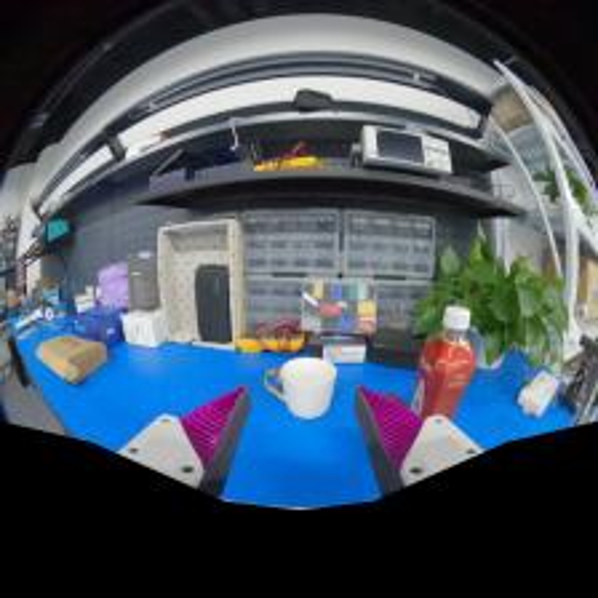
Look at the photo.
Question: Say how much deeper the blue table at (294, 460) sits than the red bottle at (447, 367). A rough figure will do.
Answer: 0.08 meters.

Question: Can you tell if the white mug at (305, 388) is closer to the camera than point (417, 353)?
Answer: Yes.

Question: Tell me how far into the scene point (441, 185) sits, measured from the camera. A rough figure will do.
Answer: 0.43 meters.

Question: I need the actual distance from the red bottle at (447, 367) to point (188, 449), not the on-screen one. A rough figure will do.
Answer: 0.22 meters.

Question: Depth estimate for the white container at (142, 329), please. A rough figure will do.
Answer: 0.58 meters.

